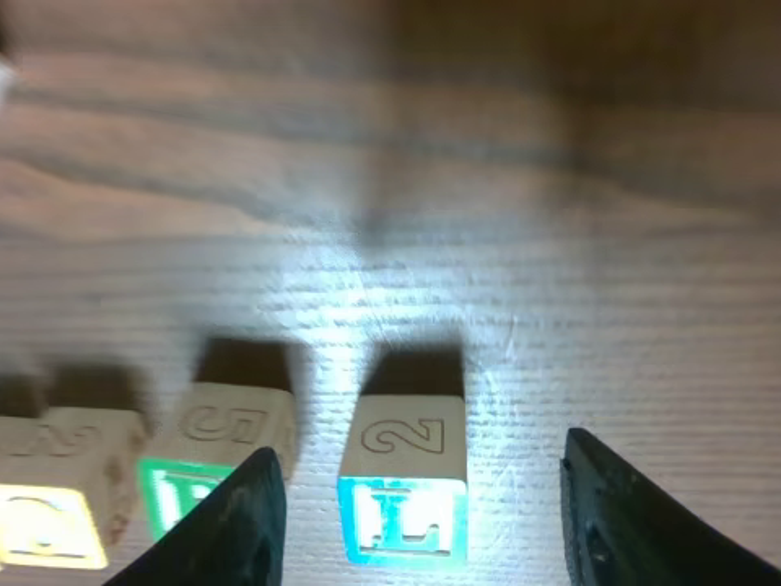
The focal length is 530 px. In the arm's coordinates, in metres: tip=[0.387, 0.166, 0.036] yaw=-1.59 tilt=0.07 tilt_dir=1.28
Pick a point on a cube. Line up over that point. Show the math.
Cube: at (404, 464)
Spot straight below the gripper: (421, 350)
Gap right in the picture ≈ -0.003 m
Gap up in the picture ≈ -0.017 m
Picture right, in the arm's axes = (cos(yaw), sin(yaw)) = (cos(-1.59), sin(-1.59)) = (-0.019, -1.000)
Picture up, in the arm's axes = (-sin(yaw), cos(yaw)) = (1.000, -0.019)
Move = gap right × picture right + gap up × picture up = -0.003 × (-0.019, -1.000) + (-0.017) × (1.000, -0.019) = (-0.017, 0.003) m
New position = tip + move = (0.387, 0.166) + (-0.017, 0.003) = (0.370, 0.169) m
Length of the move = √((-0.017)² + 0.003²) = 0.017 m
Lined up before the move (within 0.02 m)? 0.017 < 0.02, so yes
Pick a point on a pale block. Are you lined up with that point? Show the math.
Pale block: at (52, 497)
Spot straight below the gripper: (421, 350)
Gap right in the picture ≈ -0.090 m
Gap up in the picture ≈ -0.030 m
Picture right, in the arm's axes = (cos(yaw), sin(yaw)) = (cos(-1.59), sin(-1.59)) = (-0.019, -1.000)
Picture up, in the arm's axes = (-sin(yaw), cos(yaw)) = (1.000, -0.019)
Move = gap right × picture right + gap up × picture up = -0.090 × (-0.019, -1.000) + (-0.030) × (1.000, -0.019) = (-0.028, 0.091) m
New position = tip + move = (0.387, 0.166) + (-0.028, 0.091) = (0.359, 0.257) m
Length of the move = √((-0.028)² + 0.091²) = 0.095 m
Lined up (within 0.02 m)? 0.095 ≥ 0.02, so no
